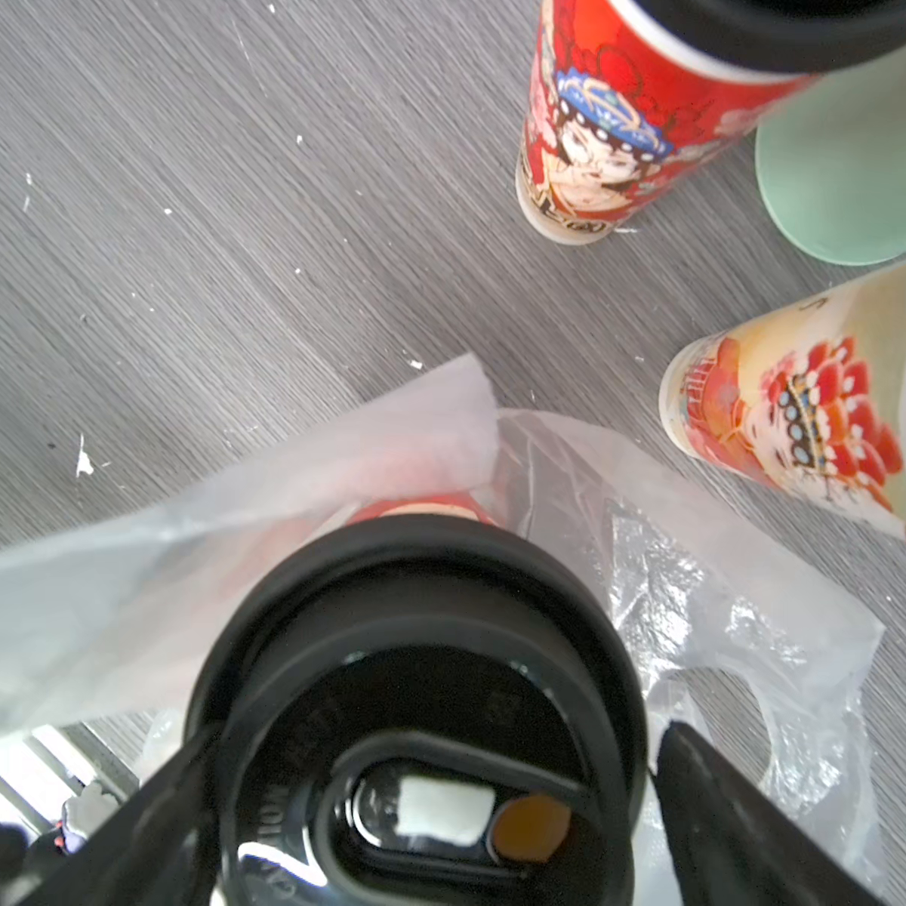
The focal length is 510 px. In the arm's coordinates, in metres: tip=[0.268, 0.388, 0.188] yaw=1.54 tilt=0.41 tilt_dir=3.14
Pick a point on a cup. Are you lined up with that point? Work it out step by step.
Cup: at (659, 80)
Spot straight below the gripper: (457, 746)
Offset right in the picture ≈ 0.039 m
Offset up in the picture ≈ 0.121 m
Picture right, in the arm's axes = (cos(yaw), sin(yaw)) = (cos(1.54), sin(1.54)) = (0.031, 1.000)
Picture up, in the arm's axes = (-sin(yaw), cos(yaw)) = (-1.000, 0.031)
Move = offset right · picture right + offset up · picture up = 0.039 · (0.031, 1.000) + 0.121 · (-1.000, 0.031) = (-0.120, 0.043) m
Goal = tip + move = (0.268, 0.388) + (-0.120, 0.043) = (0.148, 0.431) m
Length of the move = √((-0.120)² + 0.043²) = 0.127 m
Lined up (within 0.02 m)? 0.127 ≥ 0.02, so no
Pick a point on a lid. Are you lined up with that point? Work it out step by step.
Lid: at (770, 35)
Spot straight below the gripper: (457, 746)
Offset right in the picture ≈ 0.050 m
Offset up in the picture ≈ 0.116 m
Picture right, in the arm's axes = (cos(yaw), sin(yaw)) = (cos(1.54), sin(1.54)) = (0.031, 1.000)
Picture up, in the arm's axes = (-sin(yaw), cos(yaw)) = (-1.000, 0.031)
Move = offset right · picture right + offset up · picture up = 0.050 · (0.031, 1.000) + 0.116 · (-1.000, 0.031) = (-0.114, 0.054) m
Goal = tip + move = (0.268, 0.388) + (-0.114, 0.054) = (0.154, 0.442) m
Length of the move = √((-0.114)² + 0.054²) = 0.126 m
Lined up (within 0.02 m)? 0.126 ≥ 0.02, so no
